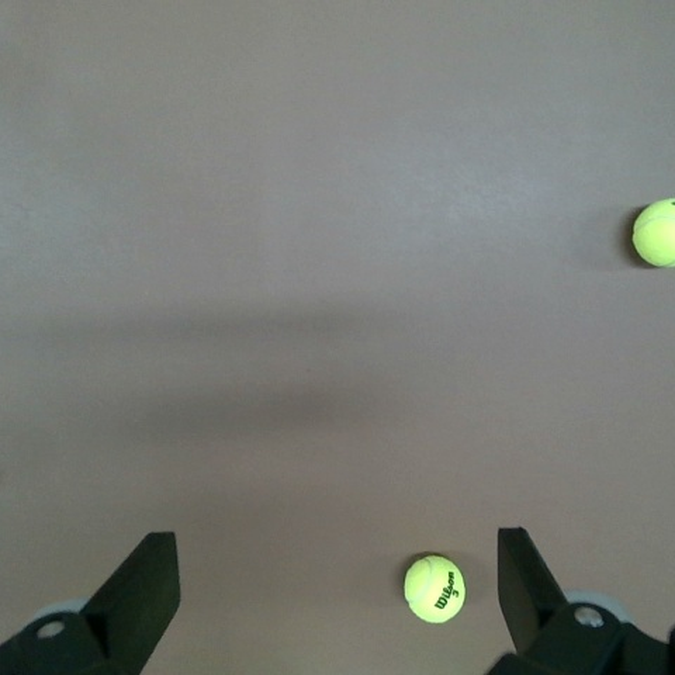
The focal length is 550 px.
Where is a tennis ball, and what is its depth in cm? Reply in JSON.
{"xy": [672, 225], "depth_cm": 51.7}
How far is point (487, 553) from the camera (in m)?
0.638
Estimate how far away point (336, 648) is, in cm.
66.6
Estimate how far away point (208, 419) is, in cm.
61.5
